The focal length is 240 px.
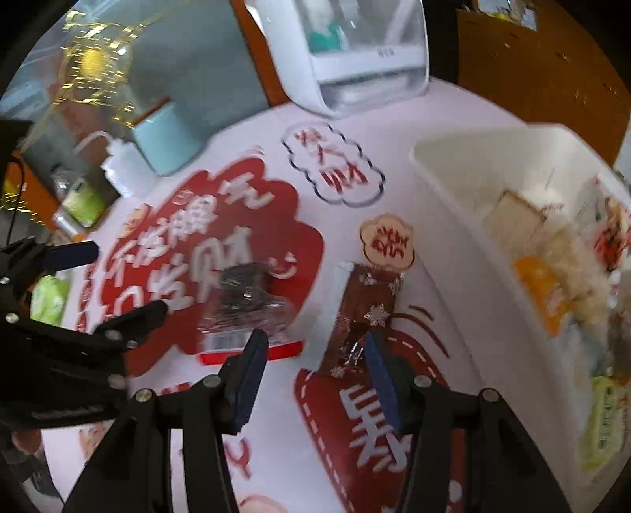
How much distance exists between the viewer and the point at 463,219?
92mm

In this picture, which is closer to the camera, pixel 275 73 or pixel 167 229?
pixel 167 229

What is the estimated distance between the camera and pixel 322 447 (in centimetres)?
12.8

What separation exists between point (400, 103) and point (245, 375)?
17.86 inches

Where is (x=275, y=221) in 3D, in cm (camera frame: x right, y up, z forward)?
(-4.1, 5.0, 23.6)

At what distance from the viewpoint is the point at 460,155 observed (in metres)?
0.13

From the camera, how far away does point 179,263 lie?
23.9cm

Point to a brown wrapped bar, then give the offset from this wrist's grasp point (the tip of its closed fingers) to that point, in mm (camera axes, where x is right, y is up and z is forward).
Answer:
(367, 312), offset (33, 10, 27)

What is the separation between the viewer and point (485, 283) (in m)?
0.09

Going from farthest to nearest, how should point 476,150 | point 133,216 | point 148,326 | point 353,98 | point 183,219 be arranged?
point 133,216 → point 353,98 → point 183,219 → point 476,150 → point 148,326

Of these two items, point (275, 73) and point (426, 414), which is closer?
point (426, 414)

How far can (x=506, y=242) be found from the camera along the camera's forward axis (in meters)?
0.15

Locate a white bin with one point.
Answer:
(454, 190)

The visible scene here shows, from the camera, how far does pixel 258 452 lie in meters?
0.13

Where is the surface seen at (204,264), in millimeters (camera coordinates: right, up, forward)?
(-114, 7, 229)

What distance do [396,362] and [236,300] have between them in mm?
135

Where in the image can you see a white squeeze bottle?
(118, 158)

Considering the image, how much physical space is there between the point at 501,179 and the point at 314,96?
0.28 meters

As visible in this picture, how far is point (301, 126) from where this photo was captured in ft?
1.11

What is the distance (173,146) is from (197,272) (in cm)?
27.8
